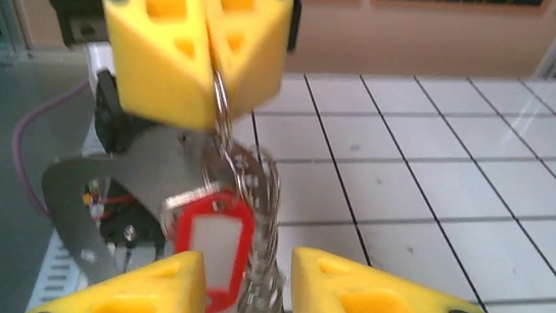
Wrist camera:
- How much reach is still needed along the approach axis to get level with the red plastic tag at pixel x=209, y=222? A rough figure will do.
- 2 cm
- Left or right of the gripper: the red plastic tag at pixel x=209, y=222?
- Left
